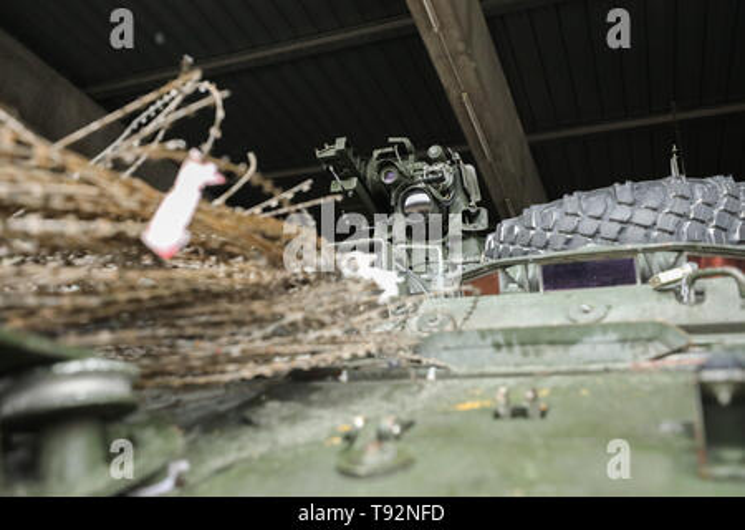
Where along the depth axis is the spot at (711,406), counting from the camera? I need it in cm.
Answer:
The depth is 78.0 centimetres.
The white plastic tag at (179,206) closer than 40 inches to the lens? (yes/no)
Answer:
Yes
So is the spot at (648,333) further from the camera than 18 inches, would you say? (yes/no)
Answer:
Yes
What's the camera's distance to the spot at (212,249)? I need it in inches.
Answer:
Somewhere near 43.6 inches.
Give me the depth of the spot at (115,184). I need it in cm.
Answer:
I'd say 89.1 centimetres.
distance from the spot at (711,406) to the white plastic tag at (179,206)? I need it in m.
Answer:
It's about 0.454 metres.
